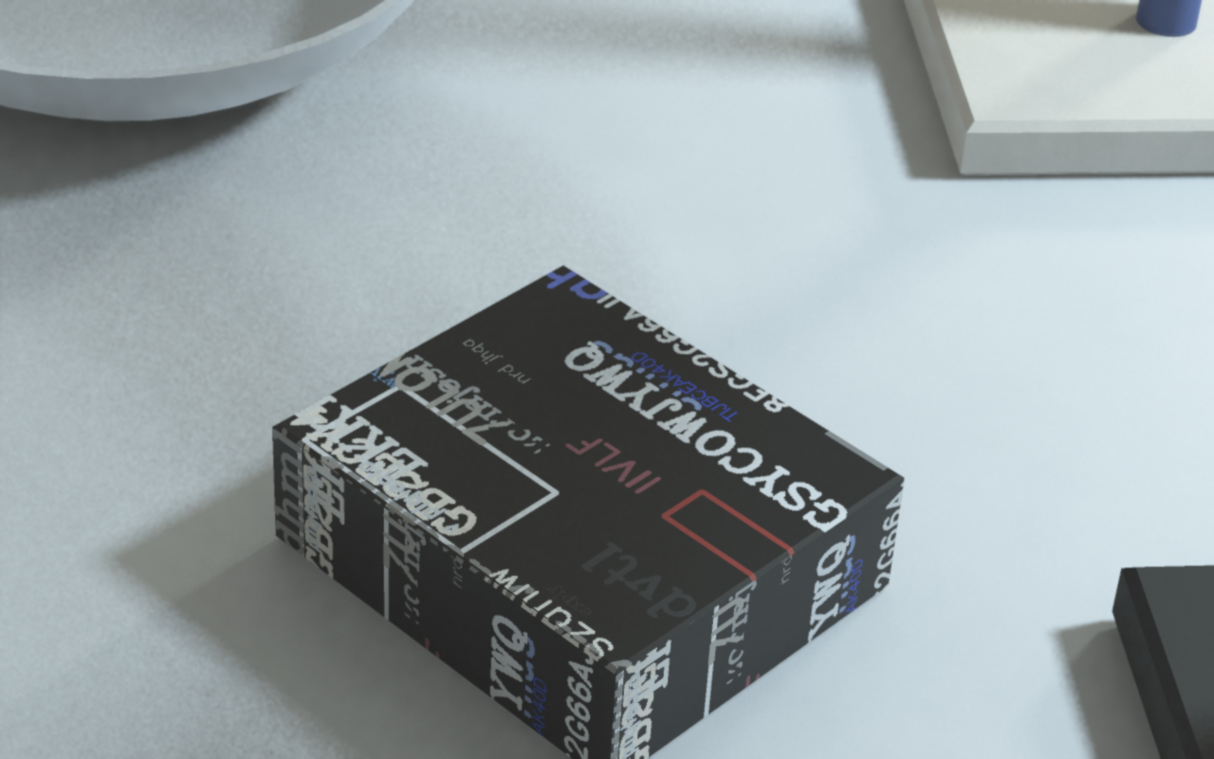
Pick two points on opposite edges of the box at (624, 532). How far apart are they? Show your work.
True size ≈ 9.4 cm
Edges: (394, 359), (788, 656)
Size in the image = √((788 − 394)² + (656 − 359)²) = 493 px
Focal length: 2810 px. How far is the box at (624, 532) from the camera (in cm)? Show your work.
Depth = focal length × true size / size in the image = 2810 × 9.4 / 493 = 53.6 cm
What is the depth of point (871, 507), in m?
0.514
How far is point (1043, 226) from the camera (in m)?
0.633
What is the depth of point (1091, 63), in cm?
66.1
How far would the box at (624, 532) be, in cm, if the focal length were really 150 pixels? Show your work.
Depth = focal length × true size / size in the image = 150 × 9.4 / 493 = 2.9 cm
